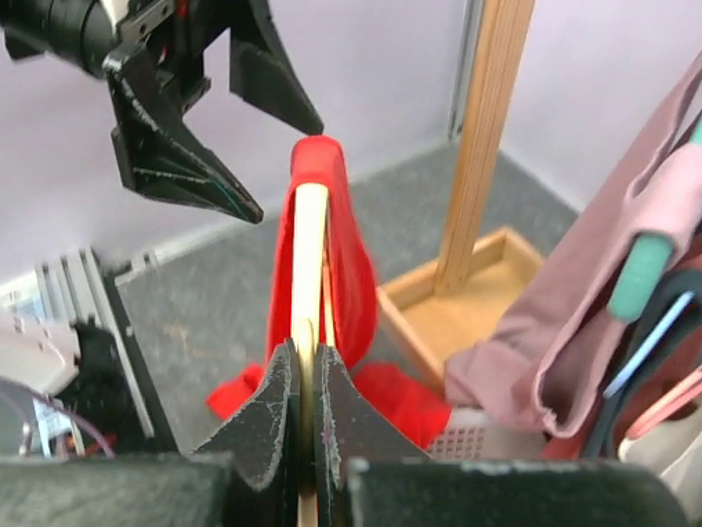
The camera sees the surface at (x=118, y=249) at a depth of 870 millimeters.
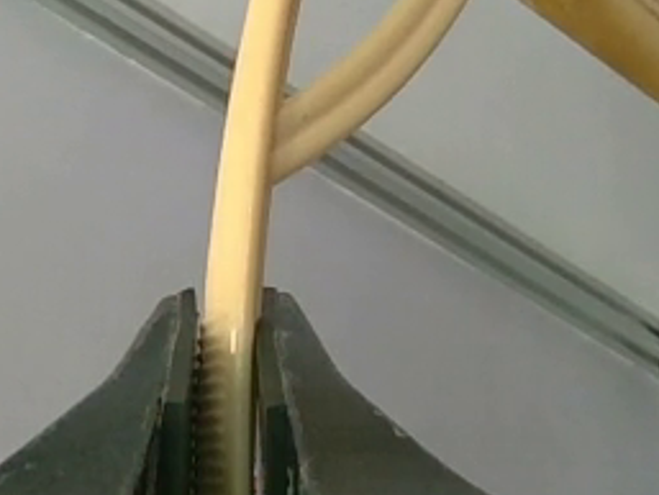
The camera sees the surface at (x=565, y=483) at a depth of 720 millimeters.
